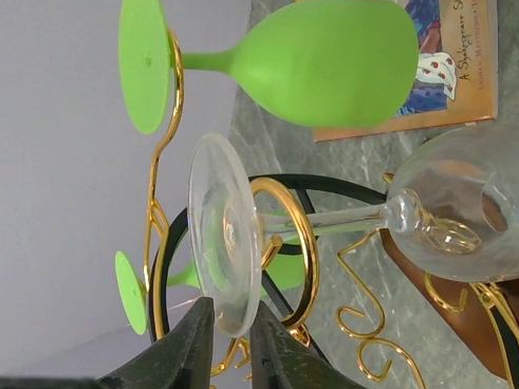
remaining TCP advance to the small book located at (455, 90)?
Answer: For the fingertips to be even with the small book located at (455, 90), the arm must advance 22.9 cm.
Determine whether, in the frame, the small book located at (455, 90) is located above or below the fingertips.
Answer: In the frame, the small book located at (455, 90) is above the fingertips.
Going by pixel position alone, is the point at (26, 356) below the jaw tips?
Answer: Yes.
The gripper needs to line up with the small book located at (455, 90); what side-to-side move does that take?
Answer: To line the gripper up with the small book located at (455, 90), it needs to move 17.1 cm right.
